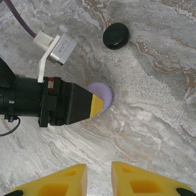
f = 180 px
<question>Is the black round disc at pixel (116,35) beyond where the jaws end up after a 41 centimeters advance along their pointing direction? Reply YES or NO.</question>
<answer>NO</answer>
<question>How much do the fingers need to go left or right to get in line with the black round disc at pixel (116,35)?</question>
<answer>1.3 inches to the right, roughly.</answer>
